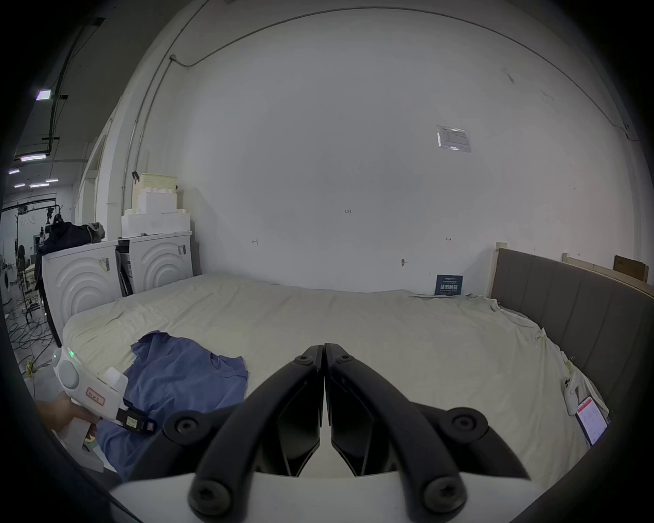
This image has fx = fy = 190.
Operator: Between the spot at pixel (451, 227) and the spot at pixel (183, 158), how much farther out is the latter? Answer in metres. Round it. Reply in plain English.
Robot: Behind the spot at pixel (451, 227), at a greater camera distance, sits the spot at pixel (183, 158), by 0.40 metres.
Operator: Please report the distance between the lens and the spot at pixel (285, 122). Answer in metres. Round it. Reply in plain English.
Robot: The camera sees the spot at pixel (285, 122) at a depth of 1.10 metres.
Operator: What's the as-the-crow-flies distance from the spot at pixel (404, 239) to the spot at pixel (323, 250)? Answer in metres. Round it. Reply in plain English.
Robot: The 3D distance between the spot at pixel (404, 239) and the spot at pixel (323, 250) comes to 0.49 metres.
Operator: The spot at pixel (364, 141): less than 2 metres from camera?
Robot: Yes
Operator: Guess how far the spot at pixel (323, 250) is from the lens. Answer in metres. Round it. Reply in plain English.
Robot: The camera is separated from the spot at pixel (323, 250) by 1.19 metres.
